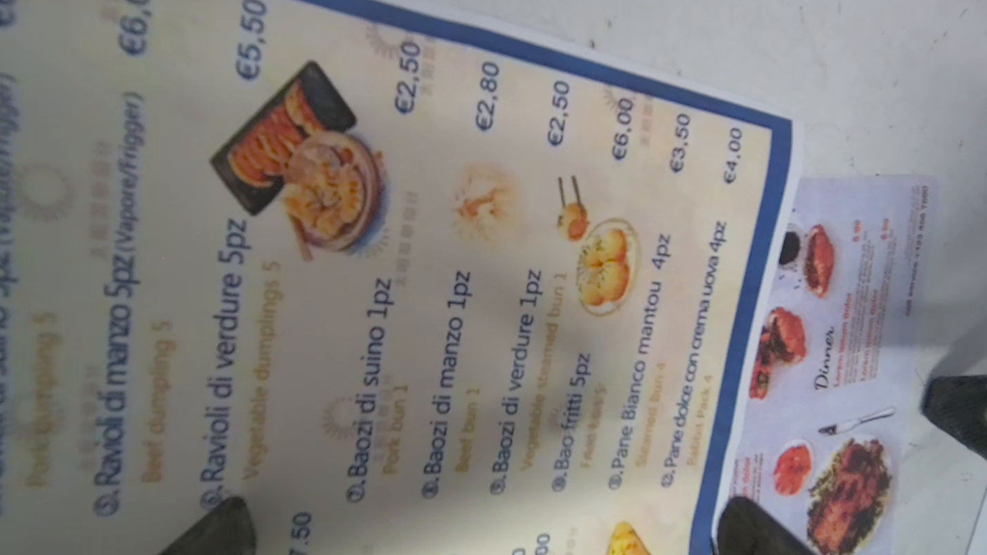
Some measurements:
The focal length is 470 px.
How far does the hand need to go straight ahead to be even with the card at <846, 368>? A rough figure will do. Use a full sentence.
Only counting the approach direction, the card at <846, 368> is forward of the fingertip plane by 57 mm.
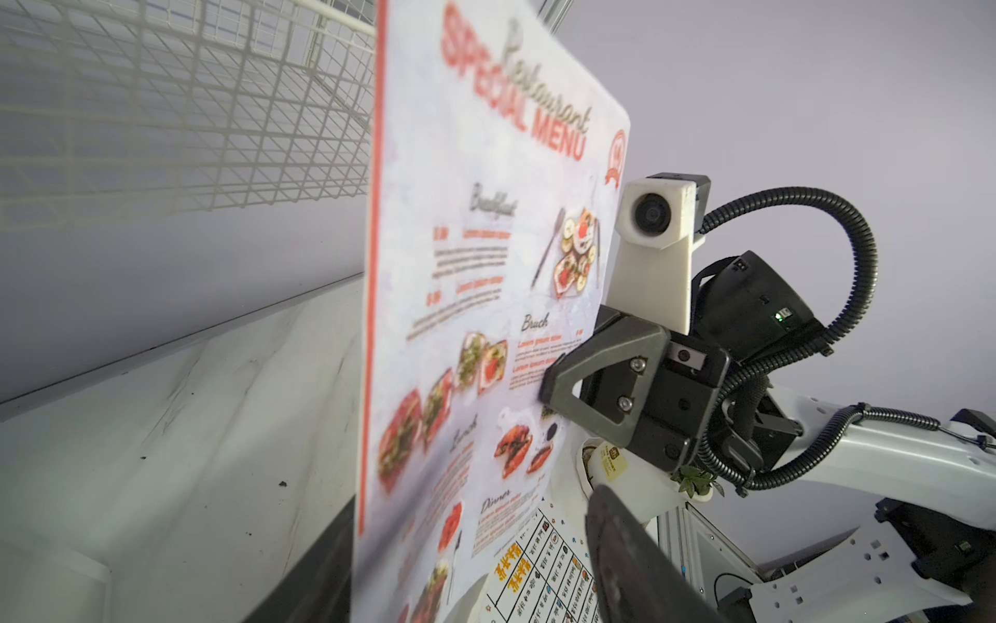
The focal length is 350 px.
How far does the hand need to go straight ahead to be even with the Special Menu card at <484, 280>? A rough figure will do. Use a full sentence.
Only counting the approach direction, the Special Menu card at <484, 280> is forward of the fingertip plane by 19 mm.
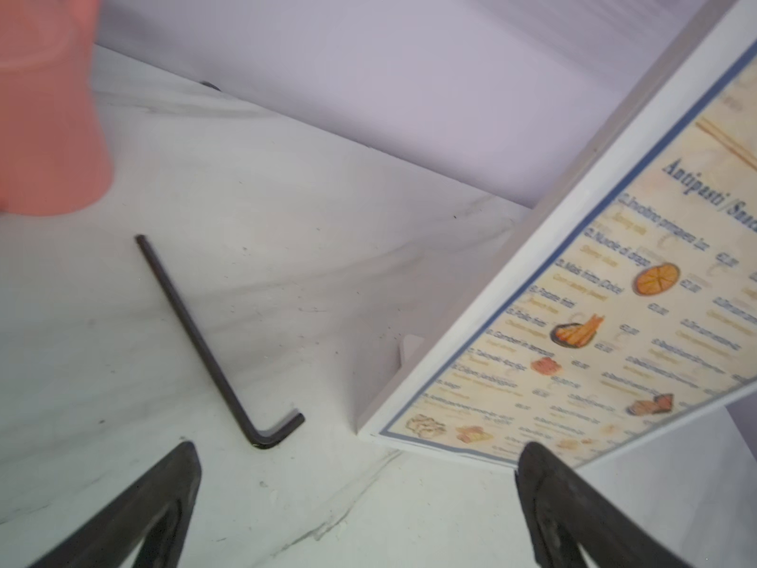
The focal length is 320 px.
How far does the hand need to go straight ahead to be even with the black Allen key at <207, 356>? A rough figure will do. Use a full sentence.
Only counting the approach direction, the black Allen key at <207, 356> is forward of the fingertip plane by 134 mm.
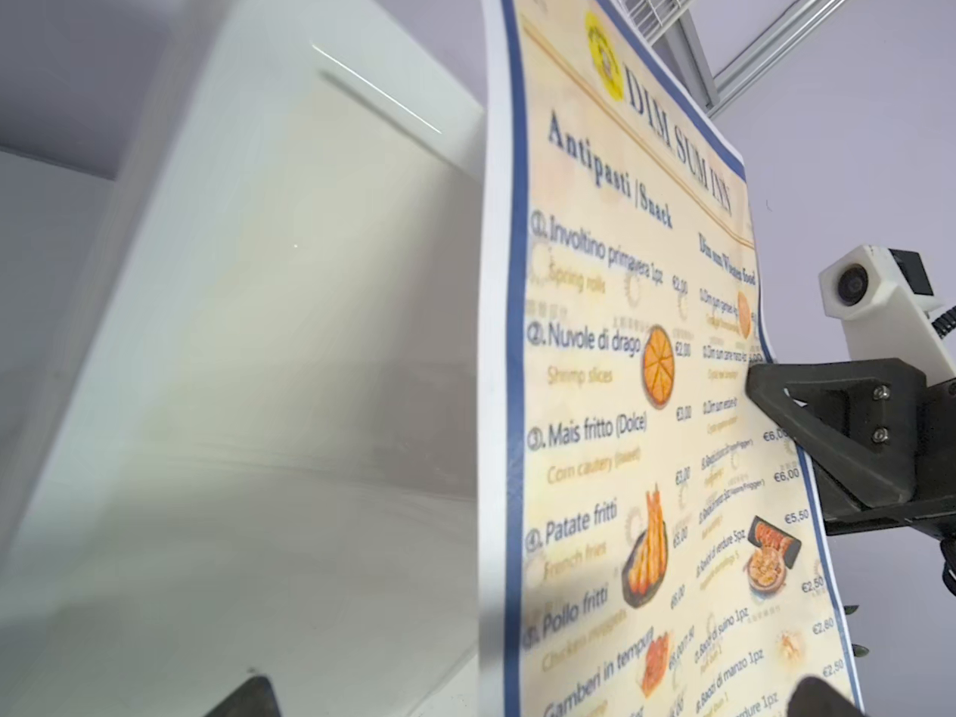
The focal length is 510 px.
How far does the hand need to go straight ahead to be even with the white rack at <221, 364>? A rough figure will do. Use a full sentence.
Only counting the approach direction, the white rack at <221, 364> is forward of the fingertip plane by 16 mm.
